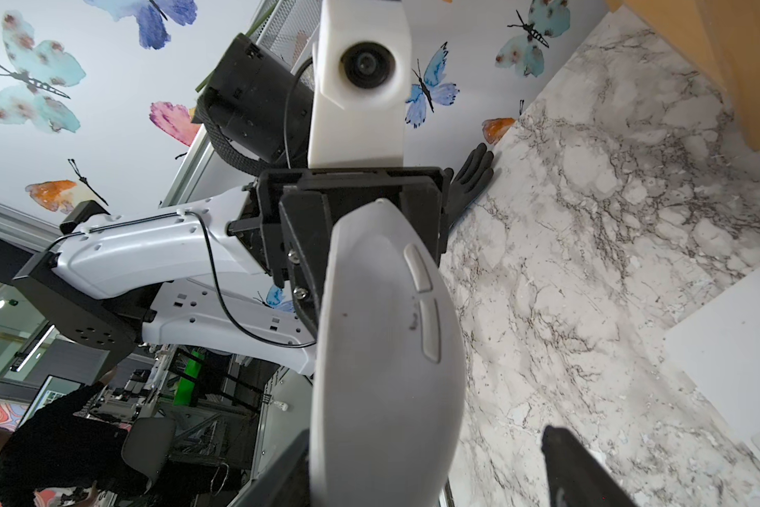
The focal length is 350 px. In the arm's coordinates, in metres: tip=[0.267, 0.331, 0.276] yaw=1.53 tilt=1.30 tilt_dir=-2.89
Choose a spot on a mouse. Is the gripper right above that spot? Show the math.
Mouse: pixel (387, 375)
Going straight down, the gripper lands at: (442, 455)
Gap right in the picture ≈ 0.010 m (as if seen from straight overhead; perspective puts the point's pixel left of the landing spot)
Gap up in the picture ≈ 0.009 m
Picture right, in the arm's axes = (cos(yaw), sin(yaw)) = (cos(1.53), sin(1.53)) = (0.041, 0.999)
Picture up, in the arm's axes = (-sin(yaw), cos(yaw)) = (-0.999, 0.041)
Move = gap right · picture right + gap up · picture up = 0.010 · (0.041, 0.999) + 0.009 · (-0.999, 0.041) = (-0.009, 0.010) m
New position = tip + move = (0.267, 0.331) + (-0.009, 0.010) = (0.258, 0.341) m
Length of the move = √((-0.009)² + 0.010²) = 0.013 m
Lined up (within 0.02 m)? 0.013 < 0.02, so yes
